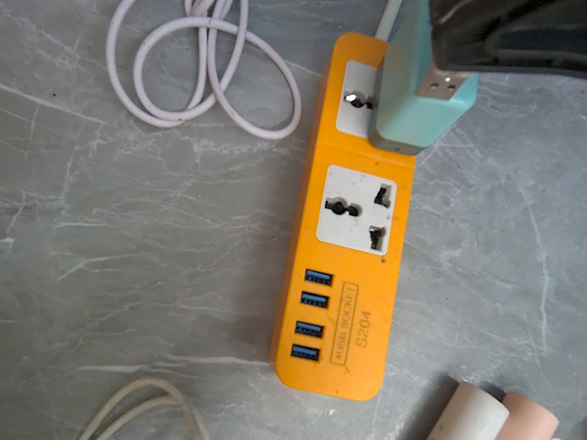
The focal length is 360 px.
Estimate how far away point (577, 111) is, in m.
0.221
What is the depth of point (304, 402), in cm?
18.4
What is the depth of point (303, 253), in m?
0.159
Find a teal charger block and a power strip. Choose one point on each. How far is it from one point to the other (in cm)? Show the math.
Teal charger block: pixel (410, 119), depth ≈ 13.9 cm
Power strip: pixel (331, 332), depth ≈ 15.7 cm
Gap in the image plane ≈ 8.5 cm
Depth gap = 15.7 − 13.9 = 1.8 cm
Distance = √(gap in the image plane² + depth gap²) = √(8.5² + 1.8²) = 8.7 cm
